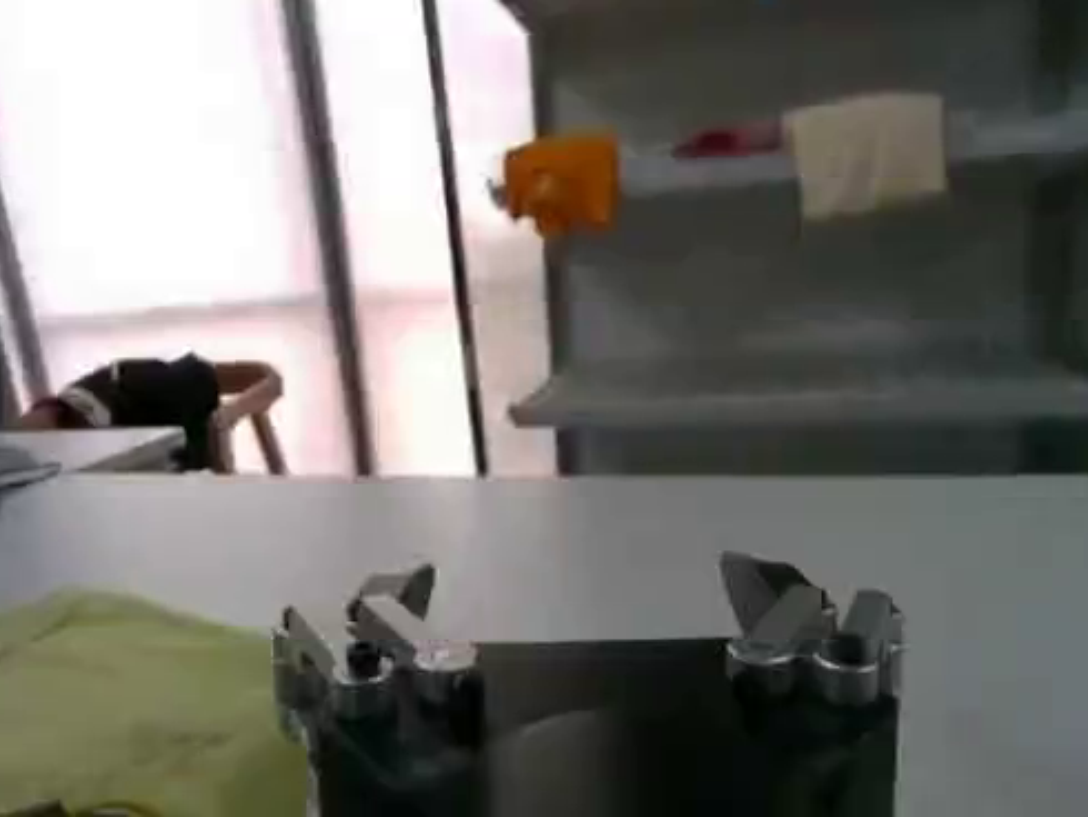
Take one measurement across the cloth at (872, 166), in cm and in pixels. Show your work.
True size ≈ 15.1 cm
Edges: (859, 99), (880, 207)
Size in the image = √((880 - 859)² + (207 - 99)²) = 110 px
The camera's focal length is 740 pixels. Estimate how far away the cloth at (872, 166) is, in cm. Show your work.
Distance from the camera = focal length · true size / size in the image = 740 · 15.1 / 110 = 101.6 cm
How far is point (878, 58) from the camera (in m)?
1.311
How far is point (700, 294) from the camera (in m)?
1.476
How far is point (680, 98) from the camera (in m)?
1.422
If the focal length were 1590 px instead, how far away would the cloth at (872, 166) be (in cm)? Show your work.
Distance from the camera = focal length · true size / size in the image = 1590 · 15.1 / 110 = 218.3 cm
